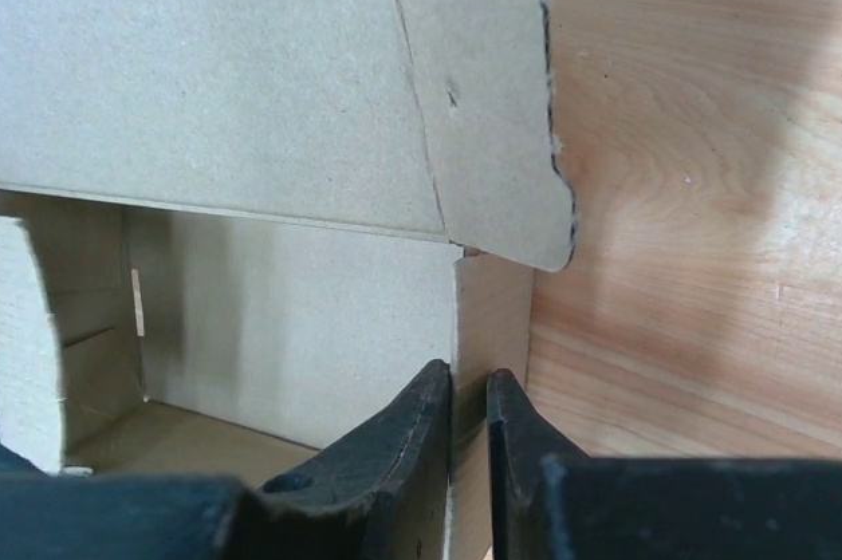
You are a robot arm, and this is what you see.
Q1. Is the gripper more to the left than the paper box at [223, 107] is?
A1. no

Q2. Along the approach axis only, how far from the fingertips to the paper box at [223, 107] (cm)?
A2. approximately 3.2cm

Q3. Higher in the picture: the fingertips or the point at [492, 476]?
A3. the fingertips

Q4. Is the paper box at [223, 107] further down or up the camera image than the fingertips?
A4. up

